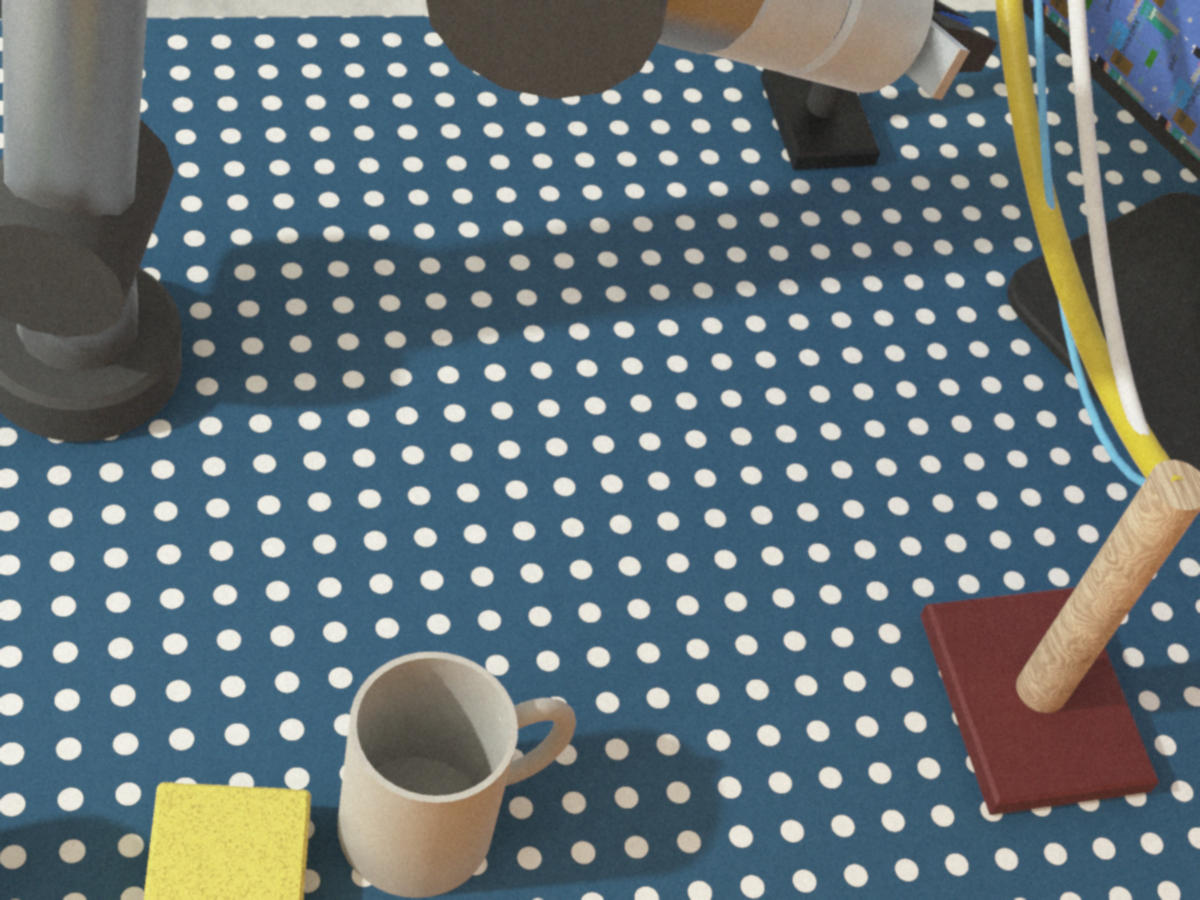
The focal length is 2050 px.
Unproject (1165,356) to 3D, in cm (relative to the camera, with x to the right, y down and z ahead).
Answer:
(32.7, -5.4, 118.7)

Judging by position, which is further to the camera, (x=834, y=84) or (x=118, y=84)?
(x=118, y=84)

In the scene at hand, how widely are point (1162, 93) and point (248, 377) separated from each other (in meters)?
0.527

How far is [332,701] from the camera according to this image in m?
0.988

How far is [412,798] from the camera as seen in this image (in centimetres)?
85.6

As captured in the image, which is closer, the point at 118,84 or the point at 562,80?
the point at 562,80

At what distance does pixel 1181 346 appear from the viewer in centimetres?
119.3

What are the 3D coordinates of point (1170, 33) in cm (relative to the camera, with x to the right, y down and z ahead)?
(31.1, -22.7, 112.1)

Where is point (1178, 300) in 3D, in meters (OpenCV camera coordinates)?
(0.342, -0.088, 1.214)

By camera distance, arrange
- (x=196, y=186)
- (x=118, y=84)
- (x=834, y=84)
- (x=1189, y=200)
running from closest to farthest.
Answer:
(x=834, y=84), (x=118, y=84), (x=196, y=186), (x=1189, y=200)

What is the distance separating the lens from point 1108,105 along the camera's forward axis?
4.328 feet

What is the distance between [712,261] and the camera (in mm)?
1189

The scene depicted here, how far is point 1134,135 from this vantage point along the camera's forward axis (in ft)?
4.286

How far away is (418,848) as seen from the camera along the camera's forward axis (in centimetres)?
89.4

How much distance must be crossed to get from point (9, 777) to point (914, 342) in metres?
0.551

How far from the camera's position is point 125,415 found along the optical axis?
1.043m

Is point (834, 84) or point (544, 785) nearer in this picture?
point (834, 84)

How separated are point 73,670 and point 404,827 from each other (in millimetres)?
201

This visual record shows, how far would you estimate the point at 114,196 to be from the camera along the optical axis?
94.3 centimetres

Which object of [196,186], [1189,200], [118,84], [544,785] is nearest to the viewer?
[118,84]

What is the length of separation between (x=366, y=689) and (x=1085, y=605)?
336mm

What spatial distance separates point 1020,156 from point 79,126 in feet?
1.445

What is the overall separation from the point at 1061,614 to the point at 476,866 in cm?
30.1
